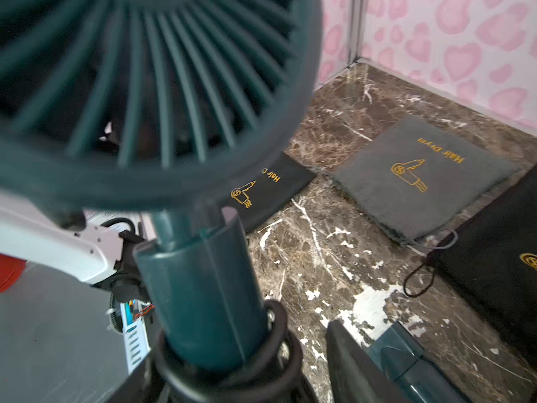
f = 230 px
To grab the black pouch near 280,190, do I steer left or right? right
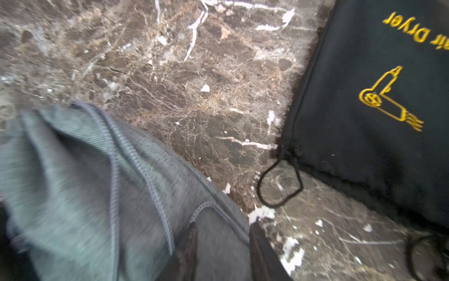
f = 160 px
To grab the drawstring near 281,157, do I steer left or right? right
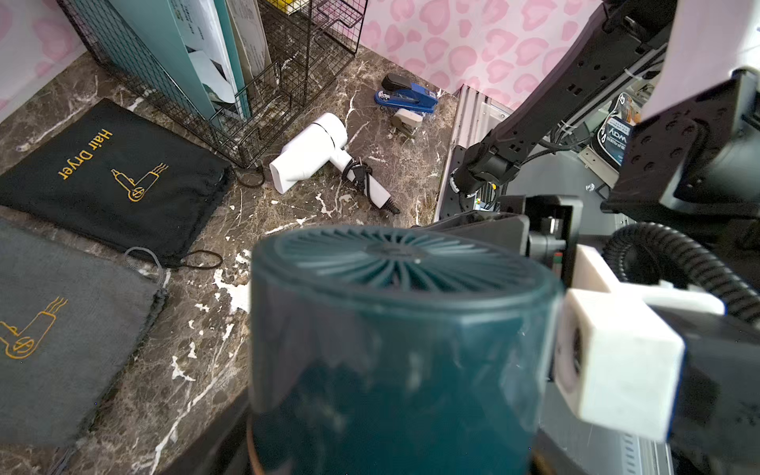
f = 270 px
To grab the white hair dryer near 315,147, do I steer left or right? left
